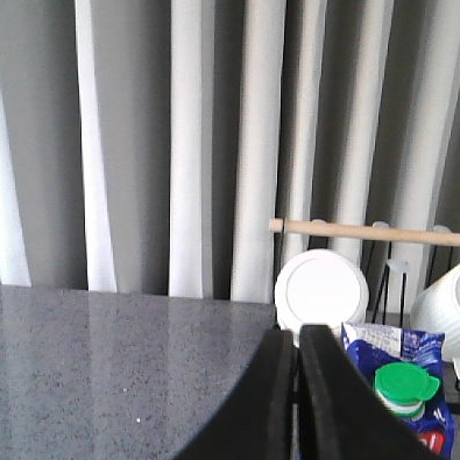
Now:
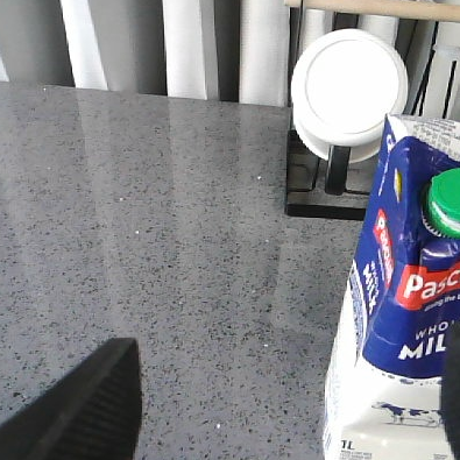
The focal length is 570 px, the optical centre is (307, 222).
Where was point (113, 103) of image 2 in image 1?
[121, 303]
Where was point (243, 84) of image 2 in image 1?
[235, 284]
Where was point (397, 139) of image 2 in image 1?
[350, 341]
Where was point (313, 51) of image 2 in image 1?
[292, 266]
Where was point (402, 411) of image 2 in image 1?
out of view
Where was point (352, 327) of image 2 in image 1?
out of view
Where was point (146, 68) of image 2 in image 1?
[151, 272]
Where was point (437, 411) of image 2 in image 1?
out of view
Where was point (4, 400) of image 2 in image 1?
out of view
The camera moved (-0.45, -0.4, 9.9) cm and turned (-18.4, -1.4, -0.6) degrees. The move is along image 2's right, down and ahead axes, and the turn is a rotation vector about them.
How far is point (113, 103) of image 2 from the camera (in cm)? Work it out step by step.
Match in image 1: (121, 303)
Lens distortion: small
Without the rotation = (121, 303) rotated by (18.4, 1.4, 0.6) degrees = (135, 116)
Shift in x = 135 − 113 = 22 px
Pixels from centre = 135 − 307 = -172 px
Depth = (focal length × move right − pixels from centre × move ahead) ÷ shift = (570 × (-0.45) − (-172) × 9.9) ÷ 22 = (-256.5 − (-1702.8)) ÷ 22 = 1446.3 ÷ 22 = 65.7 cm
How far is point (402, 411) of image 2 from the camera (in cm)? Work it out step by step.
Match in image 1: out of view, so can't triangulate
Estimated depth ≈ 28.5 cm
